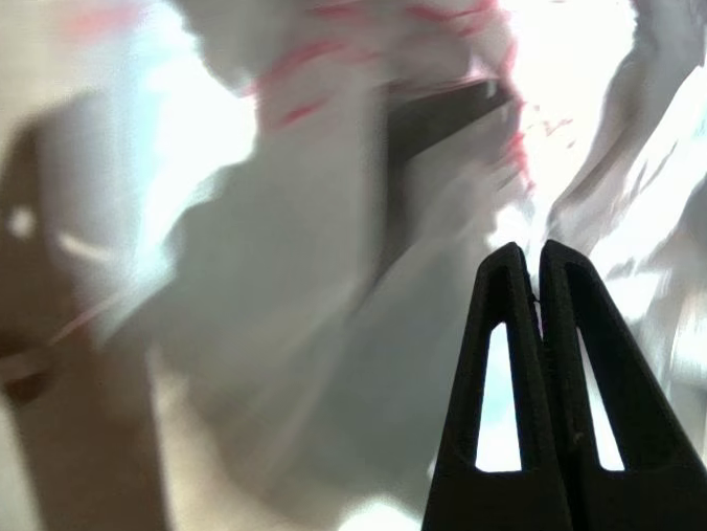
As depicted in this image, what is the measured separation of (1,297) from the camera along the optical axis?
0.515 m

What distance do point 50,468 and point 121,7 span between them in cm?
34.6

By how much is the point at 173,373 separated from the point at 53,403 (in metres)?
0.094

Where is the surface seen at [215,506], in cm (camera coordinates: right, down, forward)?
(-10.7, 19.2, 55.7)

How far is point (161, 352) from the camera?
1.697 feet

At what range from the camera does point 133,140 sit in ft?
1.530

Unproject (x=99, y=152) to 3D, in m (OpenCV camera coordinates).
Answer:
(-0.159, -0.071, 0.472)

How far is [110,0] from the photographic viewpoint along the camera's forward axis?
43.7cm

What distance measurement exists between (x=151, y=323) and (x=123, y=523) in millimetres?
181

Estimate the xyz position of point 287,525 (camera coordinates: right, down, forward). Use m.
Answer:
(-0.052, 0.208, 0.550)

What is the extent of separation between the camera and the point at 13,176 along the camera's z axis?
0.484m

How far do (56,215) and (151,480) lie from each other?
8.43 inches

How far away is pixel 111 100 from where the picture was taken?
46.0 centimetres

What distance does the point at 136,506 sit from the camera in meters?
0.566

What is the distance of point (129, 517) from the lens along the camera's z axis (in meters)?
0.570

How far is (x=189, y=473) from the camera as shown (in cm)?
55.0

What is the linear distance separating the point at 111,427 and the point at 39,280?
0.400ft
